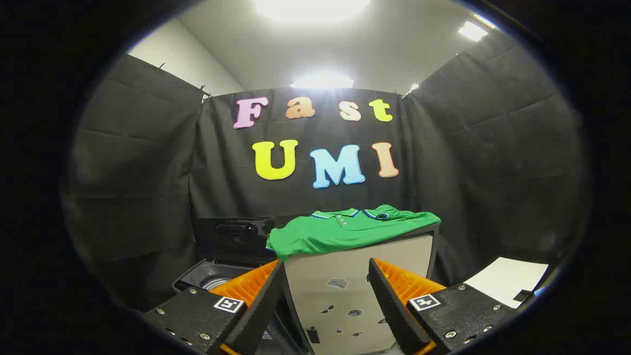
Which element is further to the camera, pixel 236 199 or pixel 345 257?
pixel 236 199

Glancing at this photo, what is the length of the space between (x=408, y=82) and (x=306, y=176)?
3.073 metres

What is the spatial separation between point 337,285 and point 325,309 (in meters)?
0.128

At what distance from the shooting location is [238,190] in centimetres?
110.5

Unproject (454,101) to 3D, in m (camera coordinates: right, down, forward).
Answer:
(0.856, -0.582, 0.751)

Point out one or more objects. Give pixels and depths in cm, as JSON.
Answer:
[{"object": "green polo shirt", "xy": [346, 231], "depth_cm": 37.3}, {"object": "beige cabinet", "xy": [352, 289], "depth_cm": 35.3}, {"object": "washing machine", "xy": [216, 275], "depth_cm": 55.7}]

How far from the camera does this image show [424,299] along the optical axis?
0.057 m

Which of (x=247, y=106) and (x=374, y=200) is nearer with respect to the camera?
(x=374, y=200)

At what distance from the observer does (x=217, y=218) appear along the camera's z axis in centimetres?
62.5

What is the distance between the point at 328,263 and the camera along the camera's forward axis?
354 millimetres

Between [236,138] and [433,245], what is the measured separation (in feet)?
4.418

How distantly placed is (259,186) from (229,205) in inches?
10.11

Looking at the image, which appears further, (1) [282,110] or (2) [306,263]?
(1) [282,110]

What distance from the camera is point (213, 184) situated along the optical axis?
1060 millimetres

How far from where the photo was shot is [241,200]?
3.595 ft

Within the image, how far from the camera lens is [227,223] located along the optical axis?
0.622 m

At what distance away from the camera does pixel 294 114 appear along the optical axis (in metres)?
1.308

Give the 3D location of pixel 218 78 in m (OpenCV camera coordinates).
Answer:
(-1.399, -1.613, 1.818)
